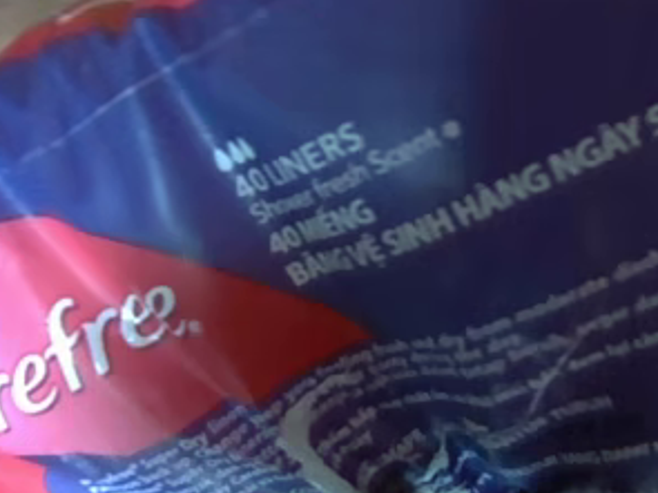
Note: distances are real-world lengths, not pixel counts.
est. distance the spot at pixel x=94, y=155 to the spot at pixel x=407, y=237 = 4.1 cm
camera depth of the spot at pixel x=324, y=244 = 8.6 cm
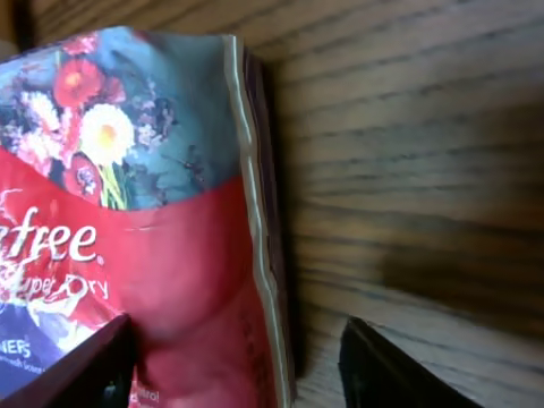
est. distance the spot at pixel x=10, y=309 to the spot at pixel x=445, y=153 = 13.3 cm
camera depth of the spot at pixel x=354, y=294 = 11.8 cm
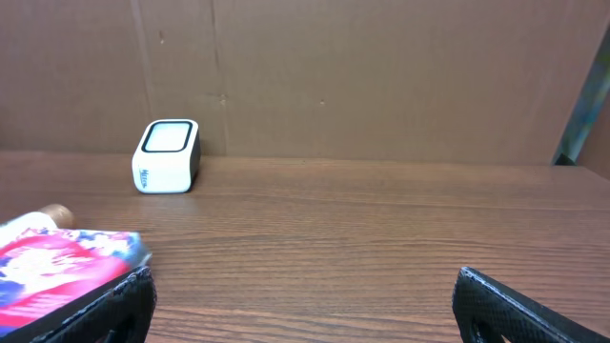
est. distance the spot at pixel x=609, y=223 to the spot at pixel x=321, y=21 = 54.2 cm
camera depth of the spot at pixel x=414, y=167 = 61.1 cm
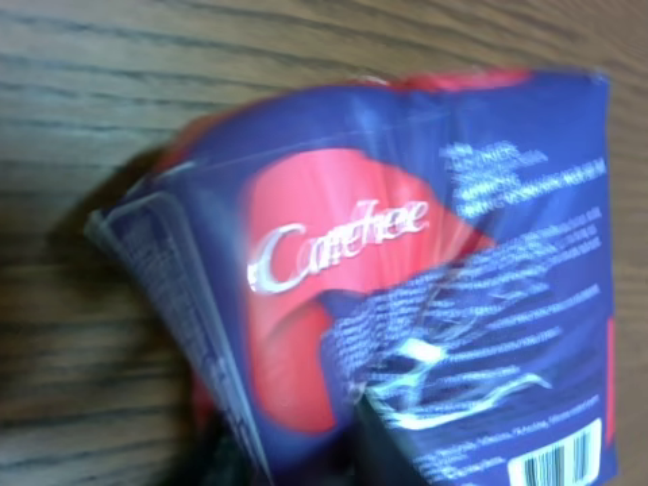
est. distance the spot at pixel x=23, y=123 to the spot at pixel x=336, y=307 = 7.9 cm
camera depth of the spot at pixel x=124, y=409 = 10.9 cm
